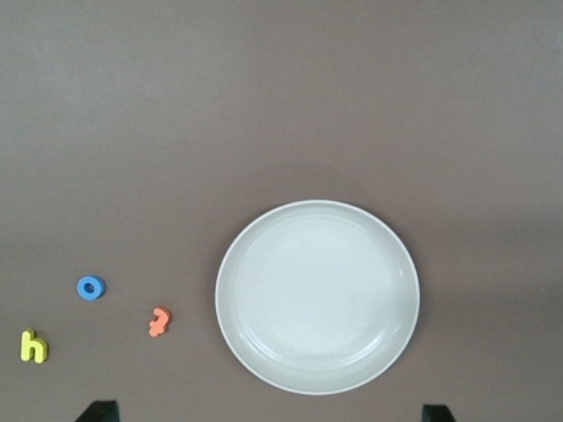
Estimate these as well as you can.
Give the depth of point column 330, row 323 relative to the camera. 51.9 cm
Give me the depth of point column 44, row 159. 51.7 cm
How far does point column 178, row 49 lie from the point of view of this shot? 49.1 cm
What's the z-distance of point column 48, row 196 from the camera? 52.3 cm
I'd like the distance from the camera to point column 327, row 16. 47.6 cm
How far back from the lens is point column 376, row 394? 53.1 cm
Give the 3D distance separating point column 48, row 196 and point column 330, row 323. 31.0 cm
